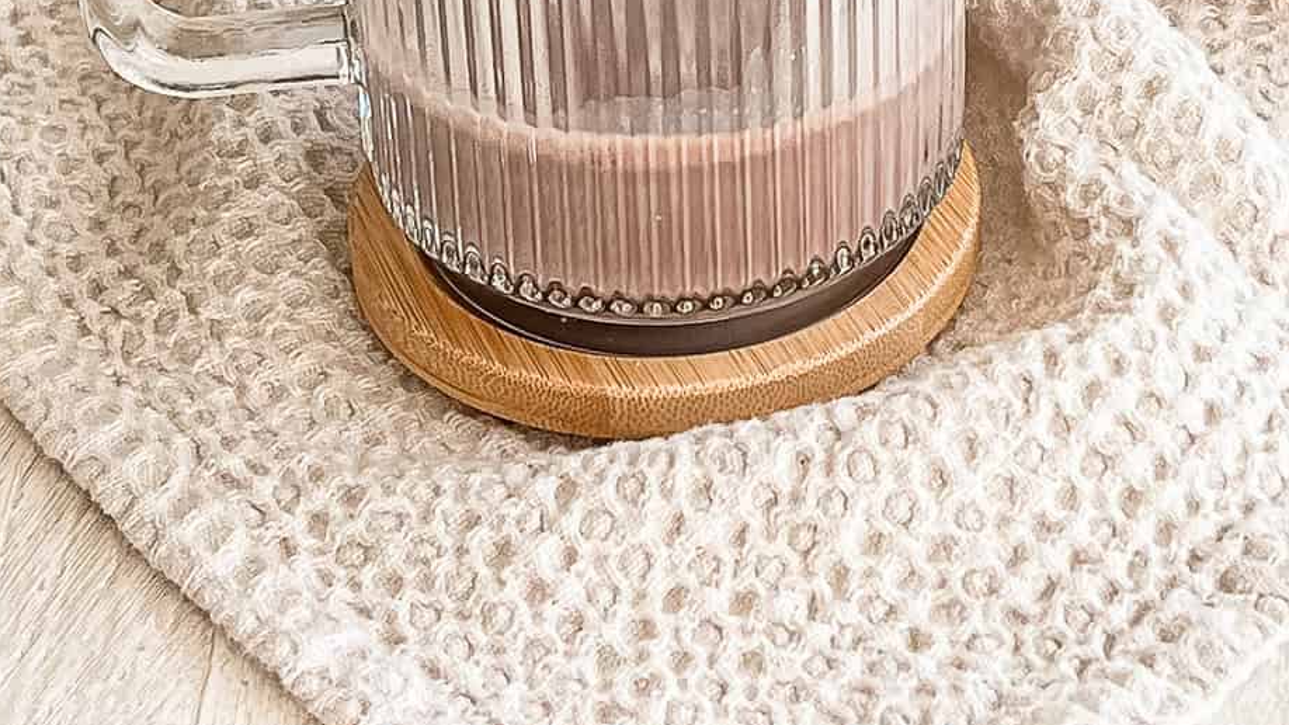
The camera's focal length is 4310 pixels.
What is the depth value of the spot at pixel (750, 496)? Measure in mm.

577 millimetres

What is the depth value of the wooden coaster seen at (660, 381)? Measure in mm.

590 millimetres

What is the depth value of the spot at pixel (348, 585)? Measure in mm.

570 millimetres

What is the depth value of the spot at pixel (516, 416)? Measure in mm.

595 millimetres

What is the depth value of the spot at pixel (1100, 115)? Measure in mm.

622 millimetres

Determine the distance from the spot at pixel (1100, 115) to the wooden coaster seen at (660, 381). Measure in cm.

8 centimetres

